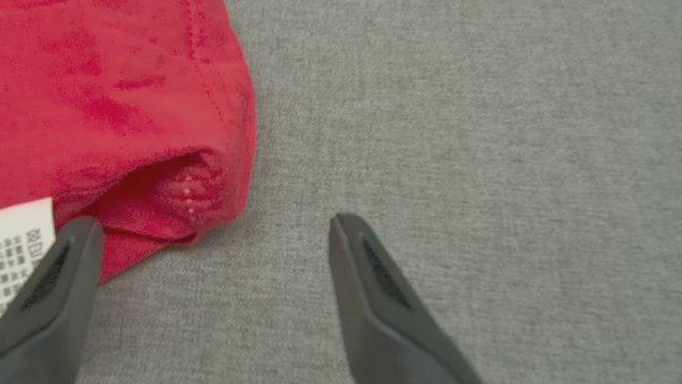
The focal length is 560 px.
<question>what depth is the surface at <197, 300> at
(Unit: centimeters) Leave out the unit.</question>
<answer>14.1</answer>
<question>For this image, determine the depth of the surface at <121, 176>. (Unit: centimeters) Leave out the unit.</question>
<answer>11.6</answer>
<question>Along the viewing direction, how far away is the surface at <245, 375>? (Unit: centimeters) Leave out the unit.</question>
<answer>13.4</answer>
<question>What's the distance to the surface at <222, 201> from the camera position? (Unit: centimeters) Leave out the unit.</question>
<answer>13.2</answer>
